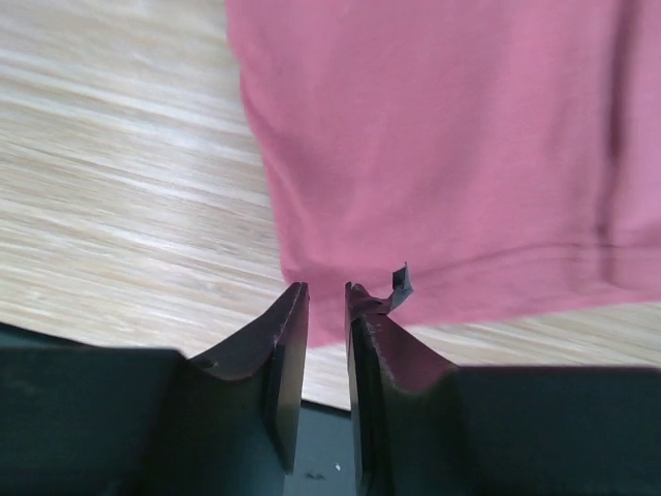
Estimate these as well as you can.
Input: Is the tool tip left of the pink cloth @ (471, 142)?
Output: Yes
Input: What's the forward offset of the pink cloth from the fingertips along the tool axis, in centimetres? Reply in plain English.
Output: Still 5.4 cm.
